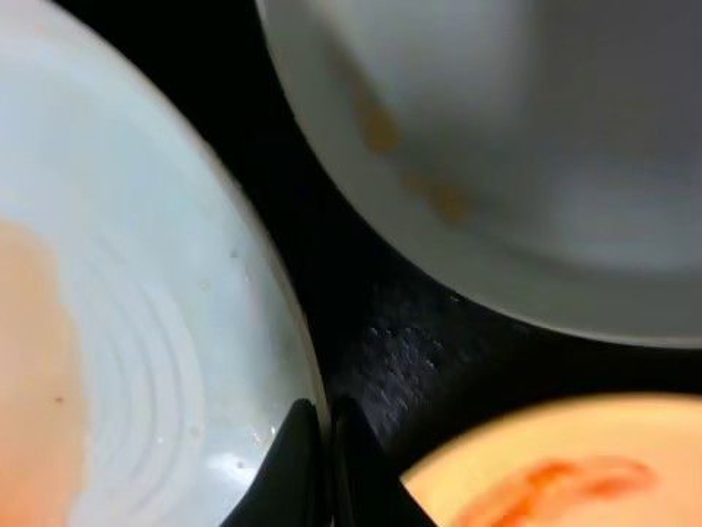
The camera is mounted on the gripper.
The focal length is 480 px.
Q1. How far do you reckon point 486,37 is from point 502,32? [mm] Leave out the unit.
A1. 4

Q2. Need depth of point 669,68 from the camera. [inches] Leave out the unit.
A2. 5

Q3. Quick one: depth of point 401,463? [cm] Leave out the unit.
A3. 14

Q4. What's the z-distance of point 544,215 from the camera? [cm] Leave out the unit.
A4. 12

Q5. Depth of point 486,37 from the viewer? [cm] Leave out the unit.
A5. 12

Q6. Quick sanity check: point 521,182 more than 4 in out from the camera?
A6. yep

